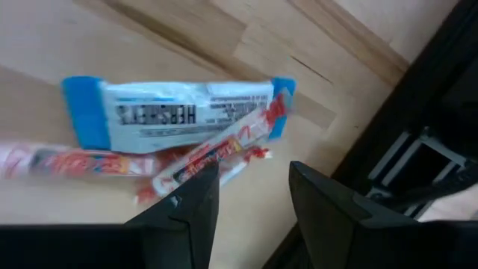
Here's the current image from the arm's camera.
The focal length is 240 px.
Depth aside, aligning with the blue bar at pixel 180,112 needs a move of 35 millimeters to the left and 27 millimeters up.
